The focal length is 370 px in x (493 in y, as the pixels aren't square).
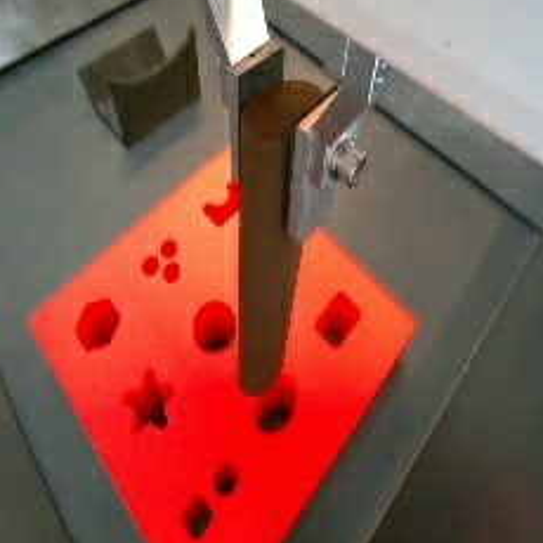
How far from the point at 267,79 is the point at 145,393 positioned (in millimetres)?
217

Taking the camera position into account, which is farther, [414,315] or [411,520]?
[414,315]

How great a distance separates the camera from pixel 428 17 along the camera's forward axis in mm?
69

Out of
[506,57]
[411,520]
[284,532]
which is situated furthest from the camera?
[411,520]

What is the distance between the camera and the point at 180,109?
492 mm

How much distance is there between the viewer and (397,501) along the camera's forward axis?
0.952ft

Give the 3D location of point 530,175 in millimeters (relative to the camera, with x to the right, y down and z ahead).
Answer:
(291, -81, 426)

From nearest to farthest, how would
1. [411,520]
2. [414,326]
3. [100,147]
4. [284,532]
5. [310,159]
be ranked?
1. [310,159]
2. [284,532]
3. [411,520]
4. [414,326]
5. [100,147]

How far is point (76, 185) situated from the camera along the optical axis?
0.427 meters

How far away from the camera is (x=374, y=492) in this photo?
29.8 cm

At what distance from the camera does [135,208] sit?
1.363ft

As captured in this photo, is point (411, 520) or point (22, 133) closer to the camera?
point (411, 520)

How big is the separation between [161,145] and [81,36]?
247 mm

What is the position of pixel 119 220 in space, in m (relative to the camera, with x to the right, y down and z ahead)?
(-0.171, -0.043, 0.407)

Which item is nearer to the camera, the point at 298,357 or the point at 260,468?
the point at 260,468

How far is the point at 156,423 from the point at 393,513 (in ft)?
0.625

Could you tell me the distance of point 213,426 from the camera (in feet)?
0.871

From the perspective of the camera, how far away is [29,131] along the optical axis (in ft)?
1.525

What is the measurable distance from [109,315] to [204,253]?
0.298ft

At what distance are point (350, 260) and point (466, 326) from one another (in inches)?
5.25

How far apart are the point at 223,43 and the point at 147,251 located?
0.238 meters

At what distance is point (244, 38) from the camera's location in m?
0.118

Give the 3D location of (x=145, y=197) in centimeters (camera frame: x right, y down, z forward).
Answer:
(-14.7, -6.5, 42.4)
